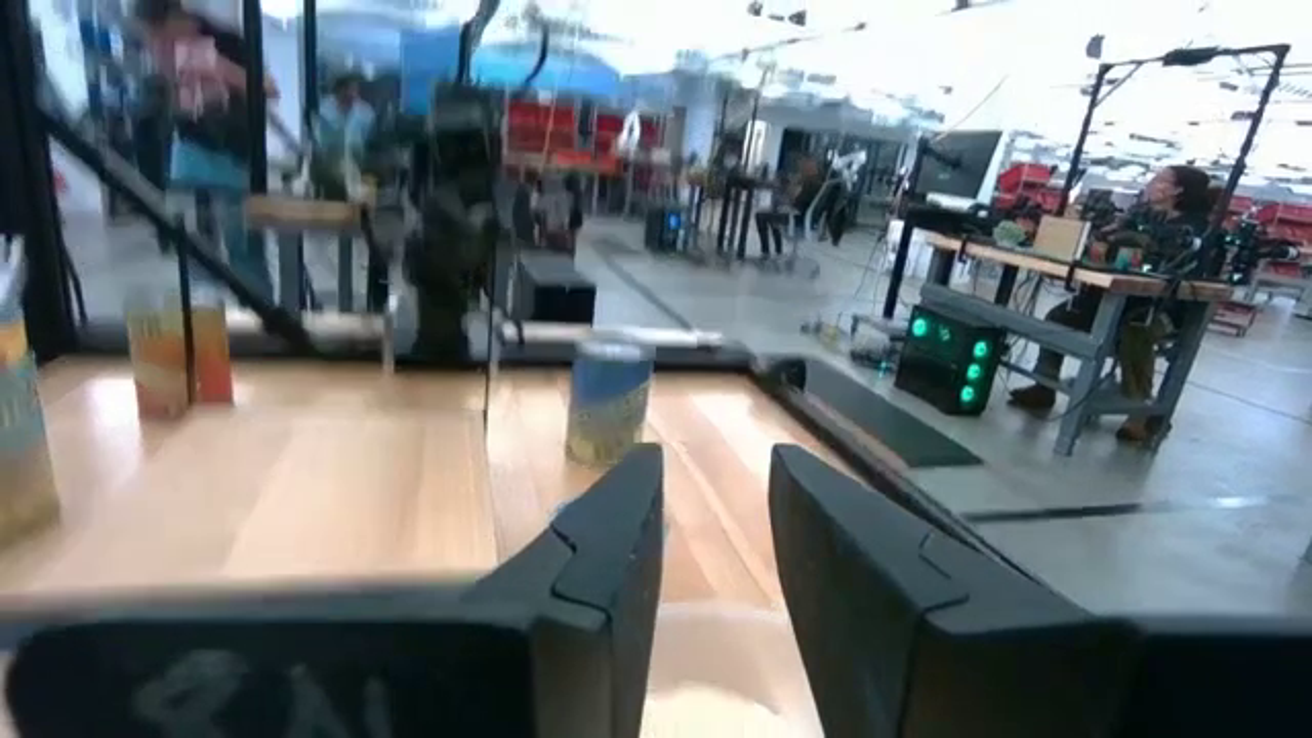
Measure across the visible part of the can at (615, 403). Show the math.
Actual size ≈ 6.3 cm
Endpoints: (571, 399), (647, 406)
Apparent size = √((647 - 571)² + (406 - 399)²) = 76 px
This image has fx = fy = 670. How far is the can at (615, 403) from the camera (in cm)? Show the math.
Depth = focal length × actual size / apparent size = 670 × 6.3 / 76 = 55.5 cm
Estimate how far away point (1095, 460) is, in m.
3.37
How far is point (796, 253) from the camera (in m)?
5.66
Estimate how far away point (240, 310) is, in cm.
71.6
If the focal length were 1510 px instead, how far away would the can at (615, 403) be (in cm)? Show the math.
Depth = focal length × actual size / apparent size = 1510 × 6.3 / 76 = 125.2 cm
